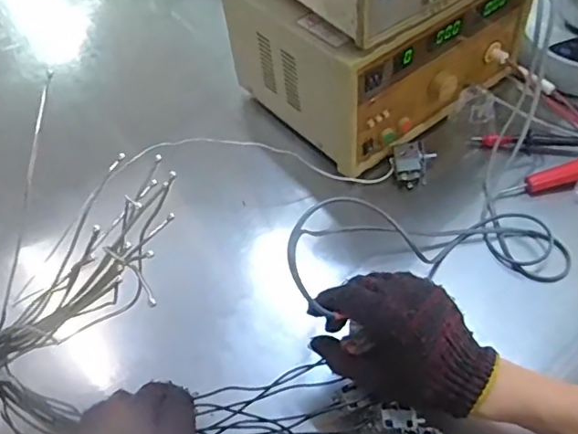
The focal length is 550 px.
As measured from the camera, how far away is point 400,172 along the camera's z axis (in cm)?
69.7

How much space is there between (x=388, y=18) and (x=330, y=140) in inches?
6.86

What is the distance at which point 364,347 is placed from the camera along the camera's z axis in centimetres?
46.7

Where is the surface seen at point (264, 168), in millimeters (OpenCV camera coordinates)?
(-32, -61, 726)

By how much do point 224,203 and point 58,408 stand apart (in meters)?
0.317

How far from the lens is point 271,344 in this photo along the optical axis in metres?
0.581

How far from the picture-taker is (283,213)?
69.7 cm

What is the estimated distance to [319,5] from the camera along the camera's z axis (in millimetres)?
616

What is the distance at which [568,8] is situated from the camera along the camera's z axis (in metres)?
0.784

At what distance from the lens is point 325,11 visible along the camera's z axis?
612mm

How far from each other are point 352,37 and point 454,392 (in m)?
0.367

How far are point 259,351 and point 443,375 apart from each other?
0.681 feet

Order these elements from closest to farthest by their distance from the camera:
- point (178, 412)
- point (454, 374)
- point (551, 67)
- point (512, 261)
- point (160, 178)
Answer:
point (454, 374) < point (178, 412) < point (512, 261) < point (160, 178) < point (551, 67)

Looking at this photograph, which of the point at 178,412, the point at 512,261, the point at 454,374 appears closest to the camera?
the point at 454,374

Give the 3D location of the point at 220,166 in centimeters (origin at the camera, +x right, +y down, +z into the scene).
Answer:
(-8.8, -6.3, 72.5)

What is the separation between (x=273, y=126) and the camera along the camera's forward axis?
834 millimetres

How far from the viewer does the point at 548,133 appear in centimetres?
74.5

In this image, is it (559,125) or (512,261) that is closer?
(512,261)

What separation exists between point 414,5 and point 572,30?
0.340 meters

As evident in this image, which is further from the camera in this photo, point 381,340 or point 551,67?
point 551,67

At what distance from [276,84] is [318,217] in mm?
188

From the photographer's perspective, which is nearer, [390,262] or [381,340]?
[381,340]

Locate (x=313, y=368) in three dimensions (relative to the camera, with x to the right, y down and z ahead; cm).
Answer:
(2.3, 13.9, 49.6)
